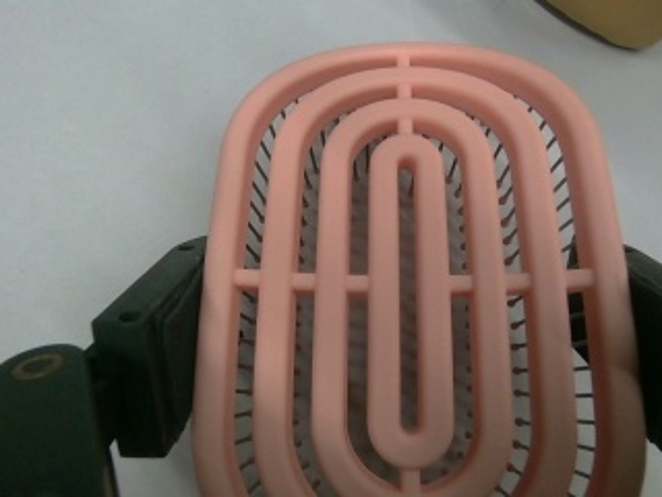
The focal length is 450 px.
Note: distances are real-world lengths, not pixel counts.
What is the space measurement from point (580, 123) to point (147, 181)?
10.0cm

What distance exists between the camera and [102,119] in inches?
4.85

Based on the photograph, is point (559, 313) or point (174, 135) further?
point (174, 135)

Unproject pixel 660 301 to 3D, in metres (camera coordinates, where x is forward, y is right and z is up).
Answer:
(0.063, 0.049, -0.008)

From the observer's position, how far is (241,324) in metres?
0.08

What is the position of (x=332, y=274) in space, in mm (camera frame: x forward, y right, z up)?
(73, 0, -4)

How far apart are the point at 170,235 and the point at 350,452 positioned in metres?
0.07

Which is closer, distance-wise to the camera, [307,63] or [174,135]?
[307,63]

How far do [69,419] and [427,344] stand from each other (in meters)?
0.05

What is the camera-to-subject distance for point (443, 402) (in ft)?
0.22

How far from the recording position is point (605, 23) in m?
0.13

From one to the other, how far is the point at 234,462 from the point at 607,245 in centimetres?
6.8

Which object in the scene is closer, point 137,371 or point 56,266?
point 137,371

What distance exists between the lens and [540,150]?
0.242ft

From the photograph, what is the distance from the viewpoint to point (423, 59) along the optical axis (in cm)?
8.7

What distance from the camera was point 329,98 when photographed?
8.4cm

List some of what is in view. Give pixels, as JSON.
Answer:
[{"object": "pink oval ribbed plastic brush", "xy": [410, 257]}]

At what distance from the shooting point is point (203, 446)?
0.07 metres
